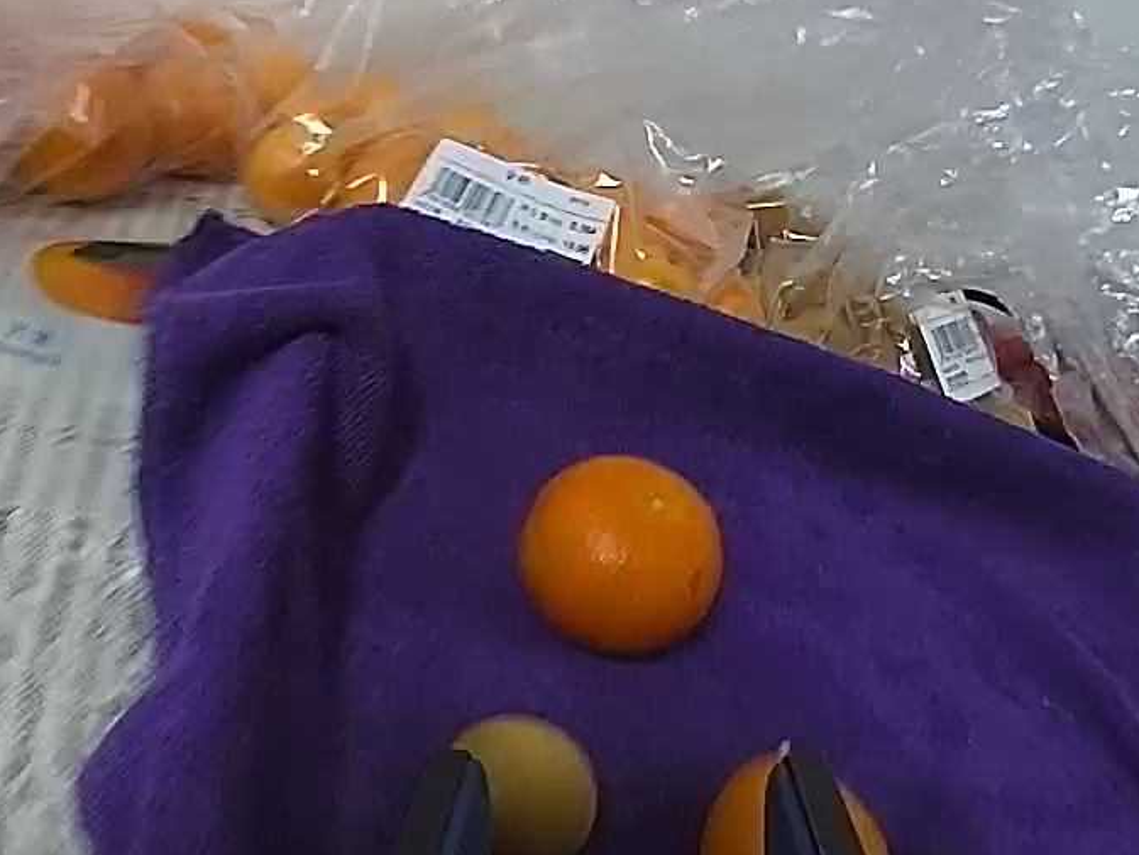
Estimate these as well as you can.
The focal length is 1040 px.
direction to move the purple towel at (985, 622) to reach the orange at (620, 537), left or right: left
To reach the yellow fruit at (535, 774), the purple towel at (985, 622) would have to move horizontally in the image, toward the left.
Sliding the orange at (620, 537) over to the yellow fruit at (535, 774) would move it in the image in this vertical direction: down.
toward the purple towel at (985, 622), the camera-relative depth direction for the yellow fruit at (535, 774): farther
